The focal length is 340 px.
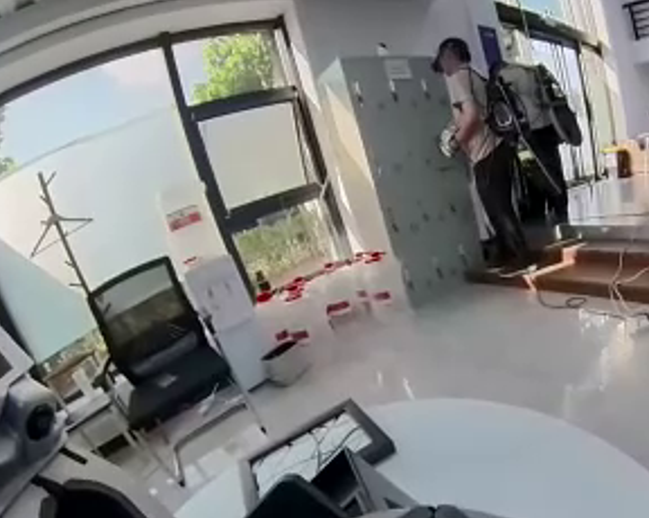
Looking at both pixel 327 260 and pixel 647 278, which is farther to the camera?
pixel 327 260

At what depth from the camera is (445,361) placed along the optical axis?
1575mm

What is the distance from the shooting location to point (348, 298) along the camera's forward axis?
8.048 feet

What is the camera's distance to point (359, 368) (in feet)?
6.076

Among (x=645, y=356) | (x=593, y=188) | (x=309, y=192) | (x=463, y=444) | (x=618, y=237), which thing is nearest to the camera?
(x=463, y=444)

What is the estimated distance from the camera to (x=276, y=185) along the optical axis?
9.398 ft

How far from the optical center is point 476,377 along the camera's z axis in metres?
1.344

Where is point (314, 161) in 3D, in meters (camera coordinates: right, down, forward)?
(-0.098, -0.800, 2.934)

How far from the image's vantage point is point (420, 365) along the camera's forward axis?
1628mm

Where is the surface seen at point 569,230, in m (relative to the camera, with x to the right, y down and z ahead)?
(1.848, -0.320, 2.240)

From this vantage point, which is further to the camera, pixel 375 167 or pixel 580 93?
pixel 580 93

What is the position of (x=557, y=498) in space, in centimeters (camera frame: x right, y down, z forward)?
(15.4, 16.3, 15.7)

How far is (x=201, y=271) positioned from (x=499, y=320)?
5.665 ft

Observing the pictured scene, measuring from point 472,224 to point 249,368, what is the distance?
6.537 feet

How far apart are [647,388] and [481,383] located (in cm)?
70.2

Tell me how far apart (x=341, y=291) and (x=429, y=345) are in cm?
82.8

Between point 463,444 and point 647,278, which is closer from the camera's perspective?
point 463,444

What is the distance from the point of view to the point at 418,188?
95.84 inches

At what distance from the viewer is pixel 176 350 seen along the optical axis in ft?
5.654

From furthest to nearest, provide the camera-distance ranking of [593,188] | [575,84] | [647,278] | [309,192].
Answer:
[575,84] > [593,188] > [309,192] > [647,278]

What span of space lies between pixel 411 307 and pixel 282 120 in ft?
5.934

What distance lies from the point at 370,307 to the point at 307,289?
0.506 meters

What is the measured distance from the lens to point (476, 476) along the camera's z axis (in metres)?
0.213
